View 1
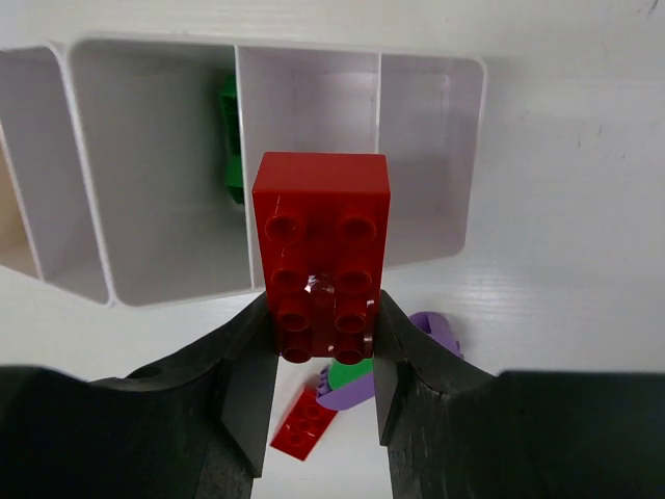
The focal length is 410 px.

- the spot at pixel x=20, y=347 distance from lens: 0.34 meters
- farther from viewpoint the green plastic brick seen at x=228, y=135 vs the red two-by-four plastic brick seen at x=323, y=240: The green plastic brick
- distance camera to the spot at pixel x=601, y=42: 0.23 meters
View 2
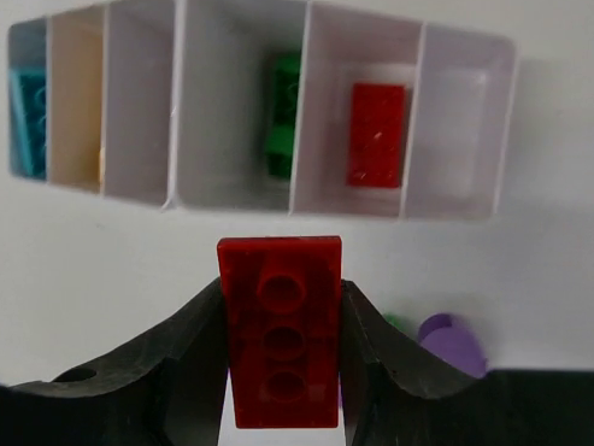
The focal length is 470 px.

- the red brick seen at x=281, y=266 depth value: 0.12 meters
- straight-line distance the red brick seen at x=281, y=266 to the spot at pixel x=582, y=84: 0.26 meters
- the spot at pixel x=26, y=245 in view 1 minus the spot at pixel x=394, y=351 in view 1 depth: 0.12 meters
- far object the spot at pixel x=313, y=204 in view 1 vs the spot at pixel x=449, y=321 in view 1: The spot at pixel x=449, y=321 in view 1
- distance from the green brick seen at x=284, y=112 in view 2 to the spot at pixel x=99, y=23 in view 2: 0.12 meters
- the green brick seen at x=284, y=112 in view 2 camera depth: 0.30 meters
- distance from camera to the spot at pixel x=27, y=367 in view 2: 0.40 meters
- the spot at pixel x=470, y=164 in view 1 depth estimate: 0.20 meters
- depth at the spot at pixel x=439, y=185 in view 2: 0.31 meters
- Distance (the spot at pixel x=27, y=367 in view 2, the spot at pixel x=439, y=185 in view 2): 0.36 meters
